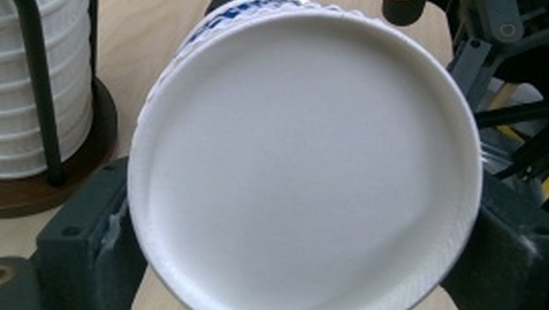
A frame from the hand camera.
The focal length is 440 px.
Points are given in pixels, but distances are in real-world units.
<question>What is the distance between the spot at pixel (312, 252) and the spot at pixel (229, 290), measured point to point?</question>
<answer>0.016 m.</answer>
<question>What's farther from the viewpoint: the spot at pixel (126, 47) or the spot at pixel (312, 252)?
(A) the spot at pixel (126, 47)
(B) the spot at pixel (312, 252)</question>
<answer>A</answer>
<question>whats closer to the camera the spot at pixel (134, 106) or the spot at pixel (254, 306)
(A) the spot at pixel (134, 106)
(B) the spot at pixel (254, 306)</question>
<answer>B</answer>
<question>Less than 0.046 m from the camera: is that where the spot at pixel (355, 270) is?
(A) No
(B) Yes</question>
<answer>A</answer>
<question>Please estimate how far the spot at pixel (205, 246) lies from the spot at pixel (355, 270).
(A) 0.057 m
(B) 0.027 m
(C) 0.121 m
(D) 0.256 m</question>
<answer>B</answer>
<question>Estimate the distance from the camera to the spot at pixel (205, 246).
(A) 0.076 m
(B) 0.238 m
(C) 0.134 m
(D) 0.043 m</question>
<answer>A</answer>
<question>Where along the depth axis is the spot at pixel (229, 290), counting from the camera?
(A) 0.166 m
(B) 0.078 m</question>
<answer>B</answer>
